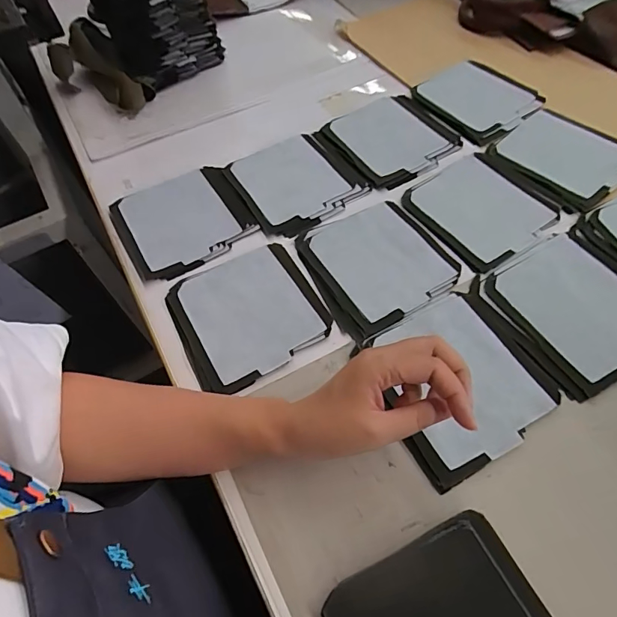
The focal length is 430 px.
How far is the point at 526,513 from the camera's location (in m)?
0.323

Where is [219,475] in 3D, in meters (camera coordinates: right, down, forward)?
(-0.070, 0.131, 0.336)

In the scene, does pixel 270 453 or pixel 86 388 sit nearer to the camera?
pixel 270 453

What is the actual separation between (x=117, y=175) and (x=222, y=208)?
0.510 ft

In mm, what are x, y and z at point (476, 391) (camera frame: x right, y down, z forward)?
(141, 70, 362)

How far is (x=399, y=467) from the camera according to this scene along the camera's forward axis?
0.343 meters

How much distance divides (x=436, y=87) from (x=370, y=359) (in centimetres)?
48.2

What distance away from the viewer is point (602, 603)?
0.959ft

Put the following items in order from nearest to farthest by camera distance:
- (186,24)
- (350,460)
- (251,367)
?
(350,460) < (251,367) < (186,24)

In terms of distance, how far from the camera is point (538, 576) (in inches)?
11.87

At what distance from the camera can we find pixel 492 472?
1.098 ft

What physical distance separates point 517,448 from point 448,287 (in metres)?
0.159

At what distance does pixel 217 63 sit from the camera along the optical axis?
0.668 metres

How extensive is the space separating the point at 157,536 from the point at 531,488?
0.903 feet

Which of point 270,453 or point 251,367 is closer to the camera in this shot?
point 270,453

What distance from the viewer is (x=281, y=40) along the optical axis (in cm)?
74.8

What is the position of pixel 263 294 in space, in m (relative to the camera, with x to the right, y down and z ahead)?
(-0.045, -0.014, 0.431)

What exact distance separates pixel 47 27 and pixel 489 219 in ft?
2.028

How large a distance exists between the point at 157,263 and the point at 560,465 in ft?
1.350

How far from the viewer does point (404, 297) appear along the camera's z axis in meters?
0.420

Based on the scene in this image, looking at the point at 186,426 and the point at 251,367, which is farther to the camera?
the point at 251,367

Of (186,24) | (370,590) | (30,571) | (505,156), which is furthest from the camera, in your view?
(186,24)

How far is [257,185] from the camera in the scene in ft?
1.698
